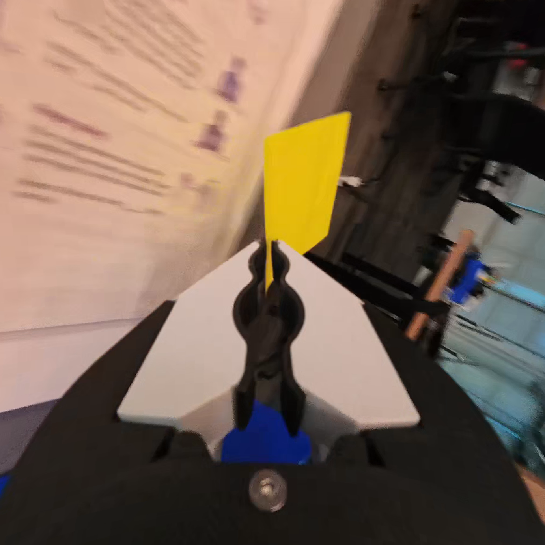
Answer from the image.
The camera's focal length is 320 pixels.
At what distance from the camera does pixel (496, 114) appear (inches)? Pixel (496, 114) has a depth from the camera of 62.0 inches.
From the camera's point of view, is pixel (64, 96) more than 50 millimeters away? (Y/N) Y.
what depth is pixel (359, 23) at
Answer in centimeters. The range from the camera to pixel (359, 23) is 21.9 centimeters.
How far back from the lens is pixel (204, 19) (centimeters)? The camera sees pixel (204, 19) at a depth of 13.4 centimeters.
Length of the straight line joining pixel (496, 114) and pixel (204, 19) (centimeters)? Straight-line distance, pixel (496, 114) to pixel (204, 19): 195.7 centimeters.
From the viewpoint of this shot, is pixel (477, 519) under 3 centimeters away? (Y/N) N.
